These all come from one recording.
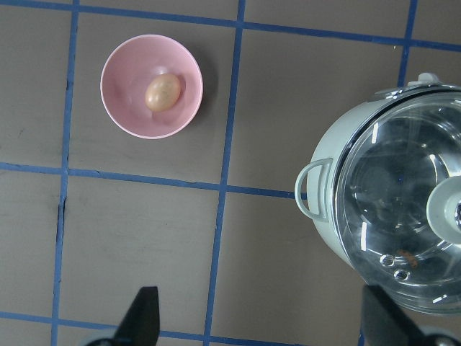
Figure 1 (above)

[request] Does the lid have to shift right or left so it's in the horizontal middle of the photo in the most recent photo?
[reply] left
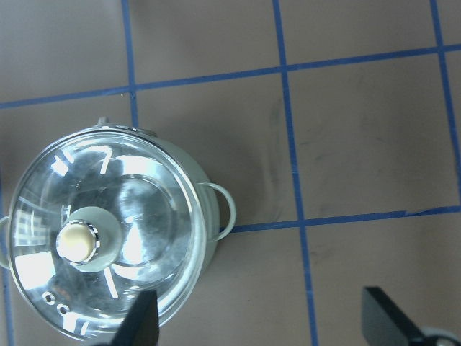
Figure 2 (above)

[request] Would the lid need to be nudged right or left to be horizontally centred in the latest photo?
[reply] right
